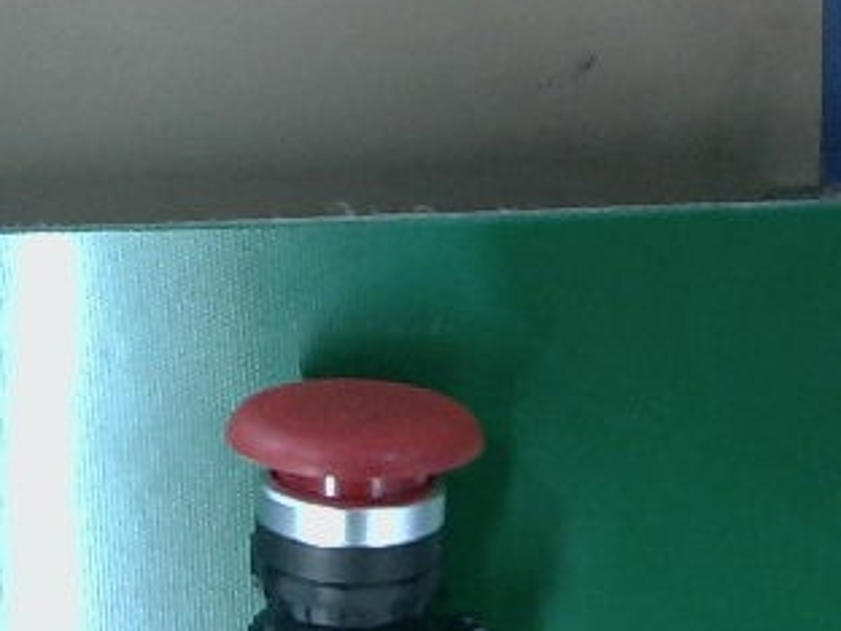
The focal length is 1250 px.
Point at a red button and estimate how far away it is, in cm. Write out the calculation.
Location: (338, 440)
Edge pixels: (227, 432), (477, 451)
Size in pixels = sqrt((477 - 227)^2 + (451 - 432)^2) = 251 px
Actual size ≈ 4.0 cm
Depth = focal length * actual size / size in pixels = 1250 * 4.0 / 251 = 19.9 cm
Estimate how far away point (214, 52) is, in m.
0.278
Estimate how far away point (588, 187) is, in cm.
27.2
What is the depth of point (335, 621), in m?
0.189
